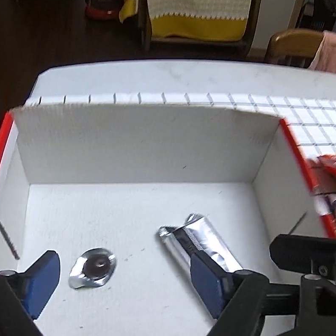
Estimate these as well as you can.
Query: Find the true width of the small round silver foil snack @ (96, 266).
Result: Approximately 3.7 cm
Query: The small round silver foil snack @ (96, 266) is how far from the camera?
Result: Approximately 29.3 cm
